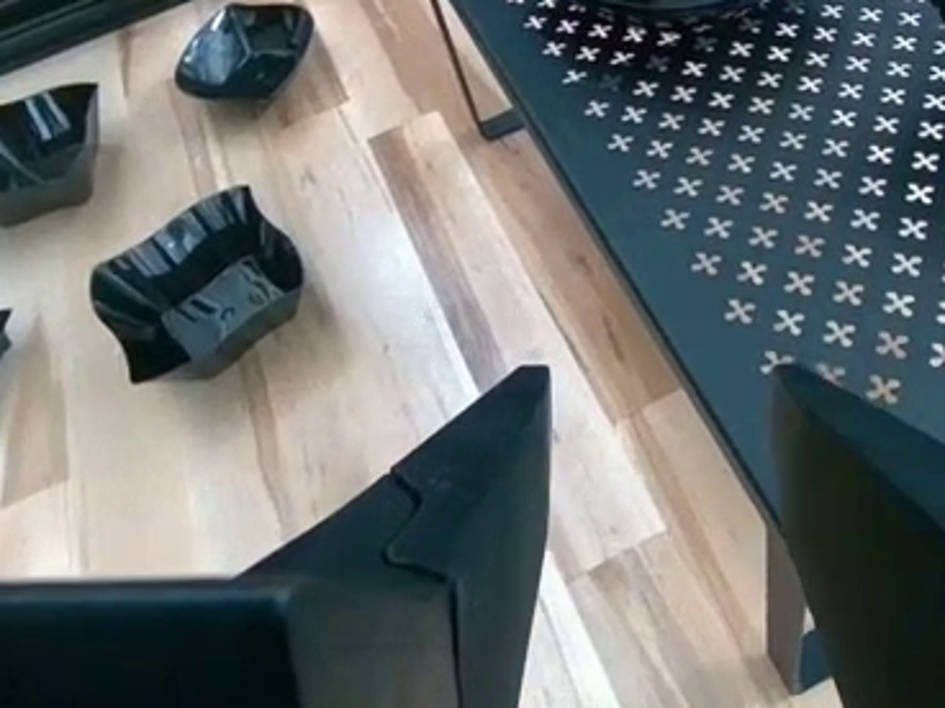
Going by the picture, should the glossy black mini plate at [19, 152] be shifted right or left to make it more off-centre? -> Left.
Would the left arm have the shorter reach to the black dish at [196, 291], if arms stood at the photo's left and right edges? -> Yes.
